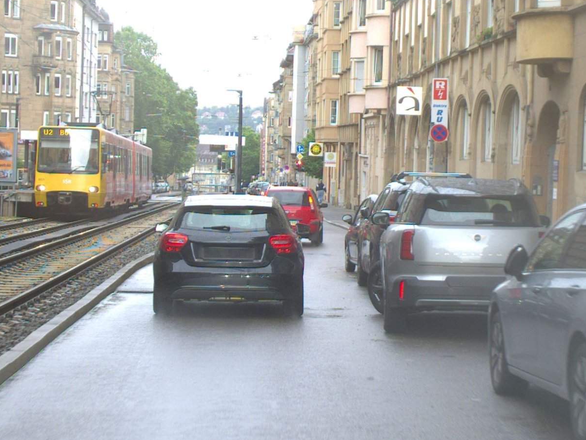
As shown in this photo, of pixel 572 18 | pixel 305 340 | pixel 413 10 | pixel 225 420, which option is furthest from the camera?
pixel 413 10

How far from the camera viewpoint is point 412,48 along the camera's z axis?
69493 millimetres

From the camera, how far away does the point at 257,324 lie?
729 inches

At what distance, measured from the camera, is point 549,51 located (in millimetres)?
33757

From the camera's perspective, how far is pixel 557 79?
119 ft

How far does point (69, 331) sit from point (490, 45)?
31786 millimetres

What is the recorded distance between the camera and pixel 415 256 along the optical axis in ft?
55.7

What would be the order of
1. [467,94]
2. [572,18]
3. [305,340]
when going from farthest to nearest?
[467,94] > [572,18] > [305,340]

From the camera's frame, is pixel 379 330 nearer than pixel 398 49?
Yes

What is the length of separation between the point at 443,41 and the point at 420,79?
8588 millimetres

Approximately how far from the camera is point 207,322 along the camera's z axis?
61.3 feet

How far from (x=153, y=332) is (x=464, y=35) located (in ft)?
122

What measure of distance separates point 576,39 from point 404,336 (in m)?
17.3

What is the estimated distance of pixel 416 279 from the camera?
1700cm

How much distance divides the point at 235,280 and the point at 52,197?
44397mm

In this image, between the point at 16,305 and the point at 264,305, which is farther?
the point at 16,305

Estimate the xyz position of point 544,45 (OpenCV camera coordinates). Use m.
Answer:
(5.09, -3.50, 33.88)

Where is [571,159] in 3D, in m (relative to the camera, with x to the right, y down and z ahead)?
(5.57, -1.19, 33.57)

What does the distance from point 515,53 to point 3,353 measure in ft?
96.5

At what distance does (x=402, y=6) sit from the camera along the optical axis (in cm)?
7486

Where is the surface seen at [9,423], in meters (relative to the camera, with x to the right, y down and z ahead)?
(-1.83, 1.31, 10.79)

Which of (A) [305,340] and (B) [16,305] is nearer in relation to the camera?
(A) [305,340]

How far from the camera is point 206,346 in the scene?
51.0ft
